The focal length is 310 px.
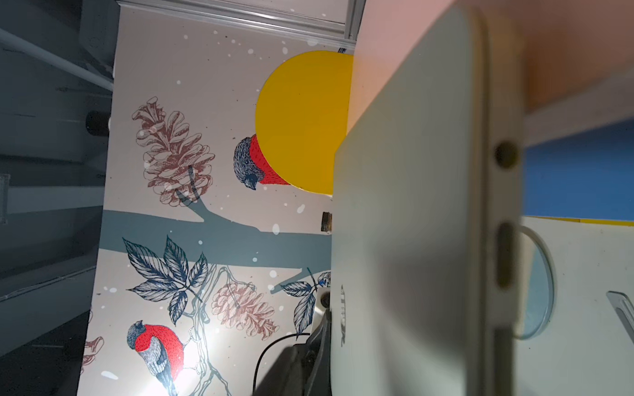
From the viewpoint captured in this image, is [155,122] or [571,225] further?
[155,122]

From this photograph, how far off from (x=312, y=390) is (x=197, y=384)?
1.984 ft

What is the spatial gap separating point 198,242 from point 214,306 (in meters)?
0.148

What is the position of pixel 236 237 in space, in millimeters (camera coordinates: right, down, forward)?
(-184, 87, 778)

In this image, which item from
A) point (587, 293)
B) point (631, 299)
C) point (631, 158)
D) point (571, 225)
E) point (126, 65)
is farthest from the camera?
point (126, 65)

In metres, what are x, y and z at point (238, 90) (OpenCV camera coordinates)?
(-0.178, -0.240, 0.756)

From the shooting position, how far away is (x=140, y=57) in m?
0.757

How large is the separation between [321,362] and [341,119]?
0.302 metres

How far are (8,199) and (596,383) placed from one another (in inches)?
104.49

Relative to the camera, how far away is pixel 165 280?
0.786 m

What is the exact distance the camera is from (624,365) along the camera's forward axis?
36.8cm

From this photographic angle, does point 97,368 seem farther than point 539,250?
Yes

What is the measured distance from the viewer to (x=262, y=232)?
77.6cm

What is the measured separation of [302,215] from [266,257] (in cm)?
12.8

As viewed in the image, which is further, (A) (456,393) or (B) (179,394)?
(B) (179,394)

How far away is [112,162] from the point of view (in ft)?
2.543

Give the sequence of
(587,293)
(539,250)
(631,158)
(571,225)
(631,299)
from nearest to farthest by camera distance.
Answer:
(631,158) → (631,299) → (587,293) → (571,225) → (539,250)

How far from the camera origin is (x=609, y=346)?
392 mm

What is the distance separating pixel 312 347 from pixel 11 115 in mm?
2897

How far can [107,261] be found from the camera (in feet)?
2.578

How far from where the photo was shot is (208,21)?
74.4 cm

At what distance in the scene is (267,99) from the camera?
1.487ft

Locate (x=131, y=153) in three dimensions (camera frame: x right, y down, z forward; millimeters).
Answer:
(-414, -97, 773)
